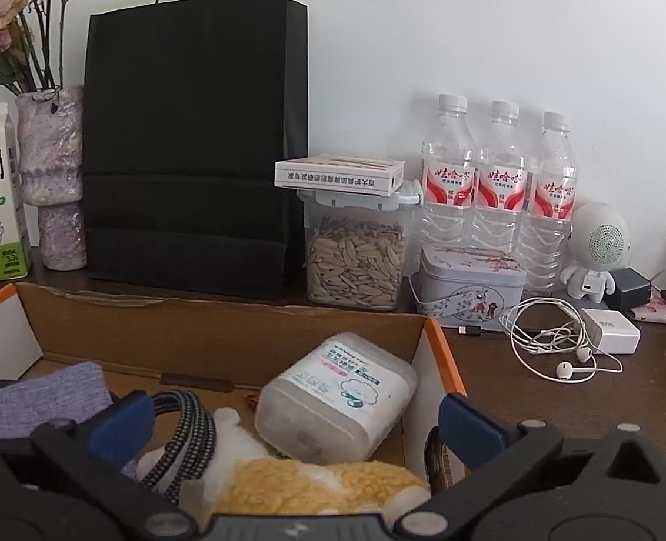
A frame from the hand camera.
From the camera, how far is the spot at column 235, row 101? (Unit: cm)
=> 40.0
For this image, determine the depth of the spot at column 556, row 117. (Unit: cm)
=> 43.5
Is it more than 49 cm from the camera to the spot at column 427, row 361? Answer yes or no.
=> no
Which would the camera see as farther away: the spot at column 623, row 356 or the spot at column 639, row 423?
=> spot at column 623, row 356
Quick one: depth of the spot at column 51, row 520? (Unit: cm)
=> 4.6
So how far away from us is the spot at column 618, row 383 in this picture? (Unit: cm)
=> 33.5
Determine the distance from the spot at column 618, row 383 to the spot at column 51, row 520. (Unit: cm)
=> 42.7
